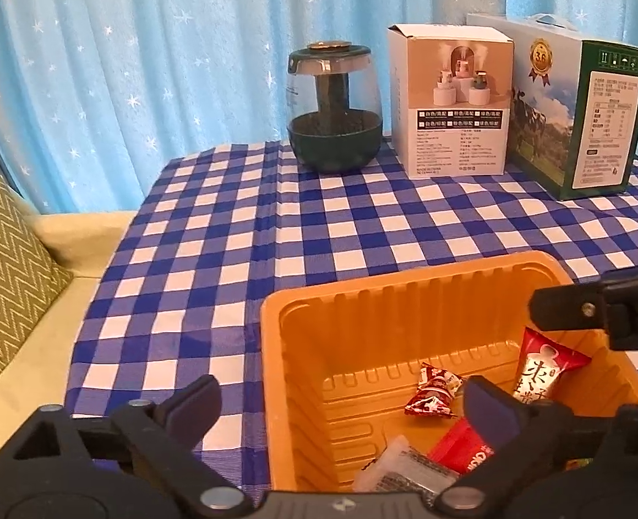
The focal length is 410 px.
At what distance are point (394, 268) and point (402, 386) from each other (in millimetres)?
124

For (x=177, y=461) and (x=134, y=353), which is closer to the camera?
(x=177, y=461)

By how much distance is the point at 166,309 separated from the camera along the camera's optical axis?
0.36m

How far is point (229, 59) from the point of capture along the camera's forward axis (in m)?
0.75

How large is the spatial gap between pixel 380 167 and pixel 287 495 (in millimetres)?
510

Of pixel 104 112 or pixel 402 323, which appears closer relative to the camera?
pixel 402 323

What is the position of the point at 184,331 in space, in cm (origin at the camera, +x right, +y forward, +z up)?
(-11.4, 33.3, -6.0)

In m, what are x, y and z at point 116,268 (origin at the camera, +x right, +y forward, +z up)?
(-0.223, 0.416, -0.007)

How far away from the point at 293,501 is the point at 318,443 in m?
0.18

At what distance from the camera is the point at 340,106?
502mm

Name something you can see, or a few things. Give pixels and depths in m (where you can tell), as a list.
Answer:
- clear-wrapped bar [403,469]
- red flat packet [463,447]: 0.214 m

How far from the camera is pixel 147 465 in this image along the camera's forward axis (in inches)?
2.69

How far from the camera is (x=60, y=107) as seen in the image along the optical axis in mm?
866

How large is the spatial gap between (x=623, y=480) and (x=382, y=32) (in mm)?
818

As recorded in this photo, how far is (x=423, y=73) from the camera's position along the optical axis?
0.43 meters

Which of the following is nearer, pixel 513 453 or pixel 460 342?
pixel 513 453

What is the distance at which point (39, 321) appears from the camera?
0.85m

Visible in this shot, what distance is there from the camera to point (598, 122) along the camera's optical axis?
0.38 meters
